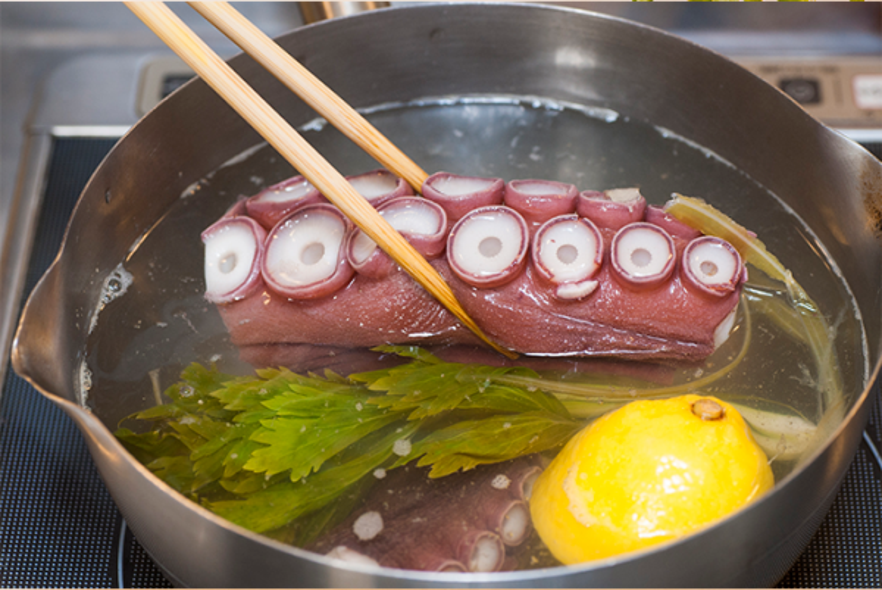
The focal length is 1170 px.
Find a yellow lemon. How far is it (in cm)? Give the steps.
Position in the image: (646, 478)
Edge pixels: (534, 520), (751, 437)
Size in pixels = sqrt((751 - 534)^2 + (520 - 437)^2) = 232 px
Physical size: about 6.8 cm
Distance from the camera = focal length * physical size / size in pixels = 1170 * 6.8 / 232 = 34.3 cm
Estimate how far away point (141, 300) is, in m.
0.425
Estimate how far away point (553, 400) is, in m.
0.388
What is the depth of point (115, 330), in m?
0.417
